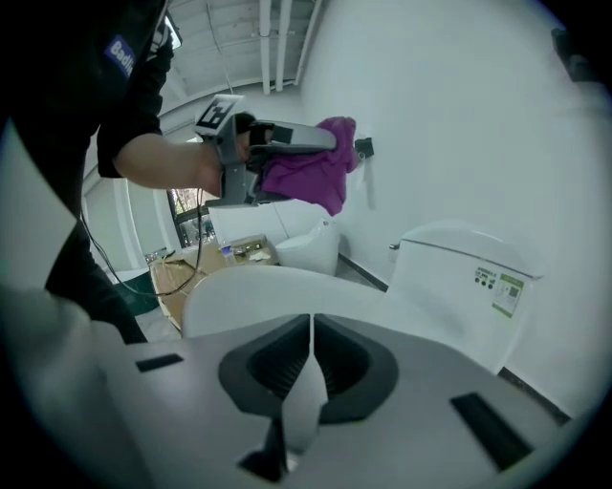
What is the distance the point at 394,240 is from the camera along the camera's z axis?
2.725 ft

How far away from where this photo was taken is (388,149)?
0.654 m

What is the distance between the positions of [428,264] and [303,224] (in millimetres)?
1654

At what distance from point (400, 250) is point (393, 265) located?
572 mm

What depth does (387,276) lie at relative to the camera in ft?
3.202

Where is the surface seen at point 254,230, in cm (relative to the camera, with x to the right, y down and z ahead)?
(-71.9, -17.8, 181.5)

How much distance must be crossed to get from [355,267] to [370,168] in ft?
3.142

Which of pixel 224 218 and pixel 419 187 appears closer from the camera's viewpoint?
pixel 419 187

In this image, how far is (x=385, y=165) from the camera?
718mm

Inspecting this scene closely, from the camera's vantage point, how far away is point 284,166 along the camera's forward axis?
6.57 inches

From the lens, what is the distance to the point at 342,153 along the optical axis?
16.1 cm

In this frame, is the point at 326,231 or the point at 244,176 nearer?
the point at 244,176

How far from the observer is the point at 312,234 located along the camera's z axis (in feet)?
4.690

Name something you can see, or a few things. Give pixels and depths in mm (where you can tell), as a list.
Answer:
- lid (278, 287)
- cloth (312, 170): 172 mm

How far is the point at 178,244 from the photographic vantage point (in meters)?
1.809

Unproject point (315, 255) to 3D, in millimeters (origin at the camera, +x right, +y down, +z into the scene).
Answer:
(50, 105, 1319)

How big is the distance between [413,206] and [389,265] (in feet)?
1.493

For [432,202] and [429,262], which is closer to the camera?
[429,262]
